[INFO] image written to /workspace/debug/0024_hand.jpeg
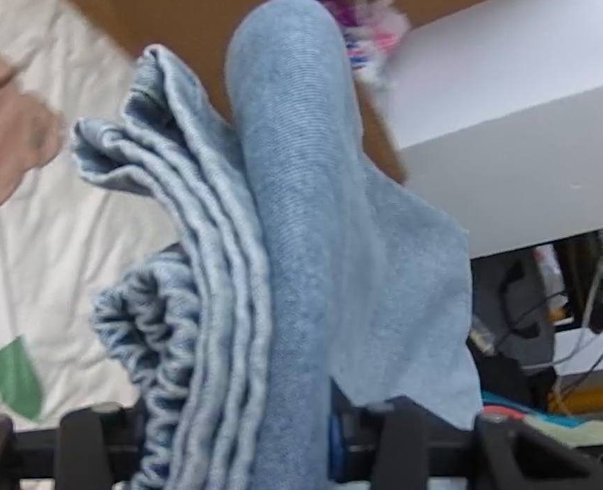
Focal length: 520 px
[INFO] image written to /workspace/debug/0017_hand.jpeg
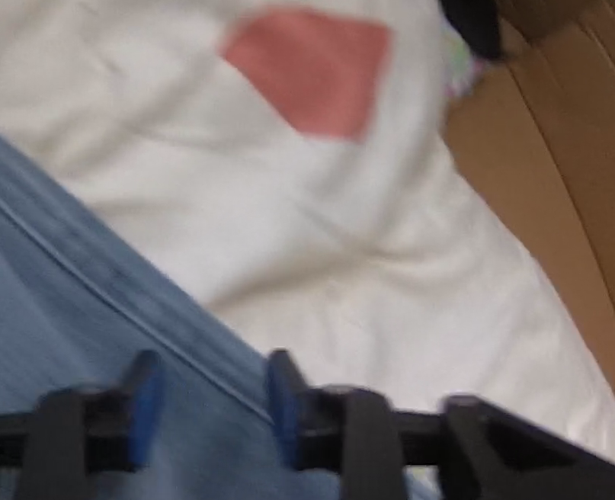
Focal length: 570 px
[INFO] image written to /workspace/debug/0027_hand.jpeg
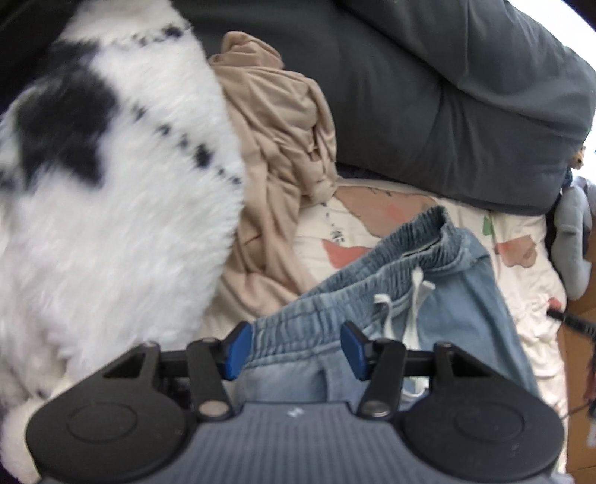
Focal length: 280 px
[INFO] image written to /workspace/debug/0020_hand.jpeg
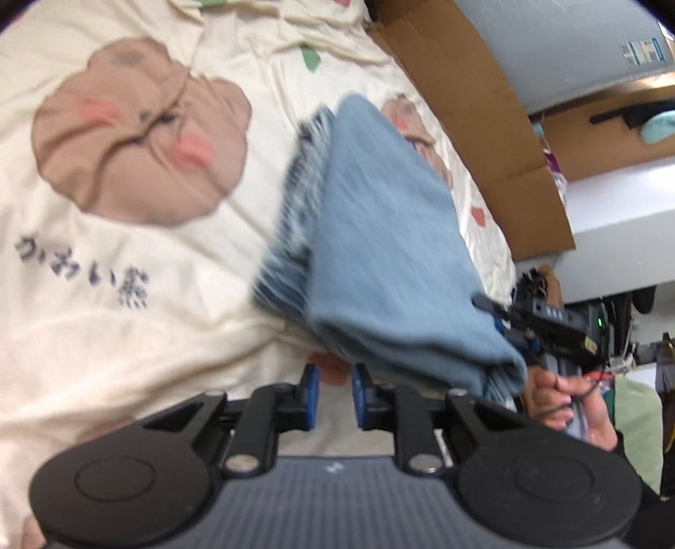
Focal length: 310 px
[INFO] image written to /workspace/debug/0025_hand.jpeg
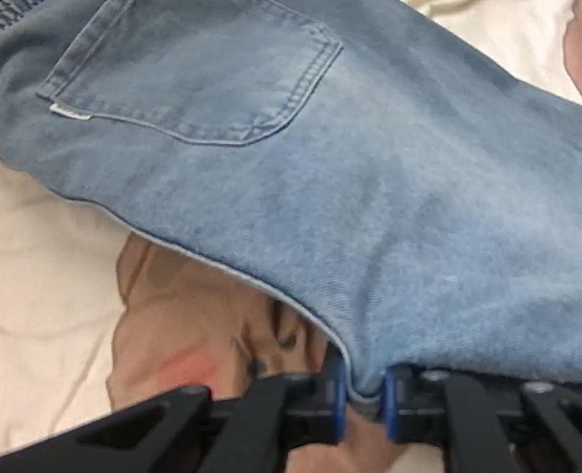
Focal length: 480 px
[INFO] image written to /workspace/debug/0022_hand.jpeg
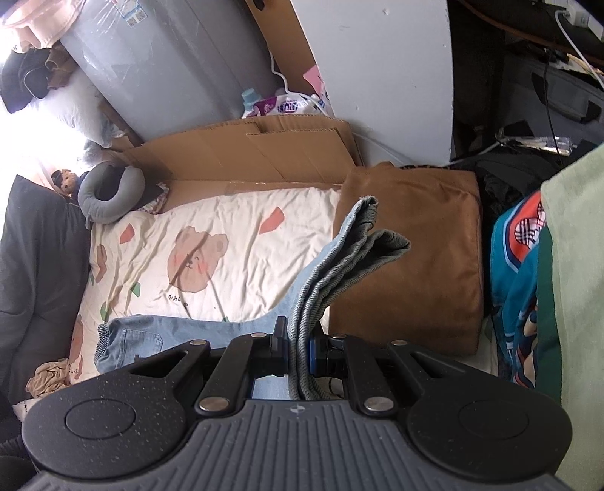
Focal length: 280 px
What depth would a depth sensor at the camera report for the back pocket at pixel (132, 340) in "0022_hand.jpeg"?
679 mm
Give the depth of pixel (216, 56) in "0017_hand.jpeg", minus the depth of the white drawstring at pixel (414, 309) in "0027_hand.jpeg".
-127 mm
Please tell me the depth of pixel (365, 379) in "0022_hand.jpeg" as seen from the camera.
67 mm
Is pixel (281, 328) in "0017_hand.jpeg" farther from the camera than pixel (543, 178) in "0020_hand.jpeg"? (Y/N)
N
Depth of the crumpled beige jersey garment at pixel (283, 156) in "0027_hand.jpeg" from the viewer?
235 mm
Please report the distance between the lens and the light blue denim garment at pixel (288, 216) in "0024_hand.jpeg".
119 mm
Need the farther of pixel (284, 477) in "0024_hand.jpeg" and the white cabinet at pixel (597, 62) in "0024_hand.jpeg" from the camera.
the white cabinet at pixel (597, 62) in "0024_hand.jpeg"
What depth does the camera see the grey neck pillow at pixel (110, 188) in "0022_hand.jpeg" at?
897 mm
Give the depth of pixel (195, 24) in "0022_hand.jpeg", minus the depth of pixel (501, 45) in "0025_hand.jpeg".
149 mm
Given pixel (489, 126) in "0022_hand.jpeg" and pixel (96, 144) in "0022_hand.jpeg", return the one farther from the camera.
pixel (96, 144) in "0022_hand.jpeg"
